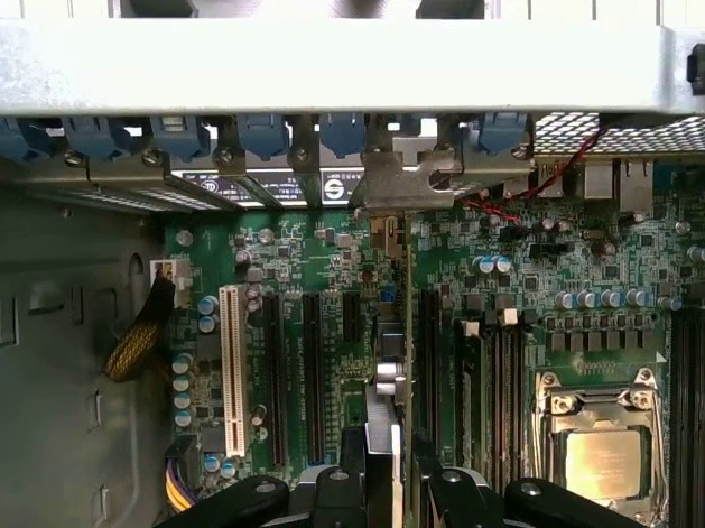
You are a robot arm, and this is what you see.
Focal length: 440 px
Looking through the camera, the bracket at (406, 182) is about 4.5 inches away.
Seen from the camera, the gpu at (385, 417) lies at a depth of 5.0 inches.
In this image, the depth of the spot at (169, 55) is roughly 3.1 inches.
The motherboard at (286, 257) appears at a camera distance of 9.1 inches.
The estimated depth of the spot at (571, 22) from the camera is 3.3 inches.
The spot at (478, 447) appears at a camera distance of 9.3 inches.
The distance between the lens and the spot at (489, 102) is 3.2 inches.
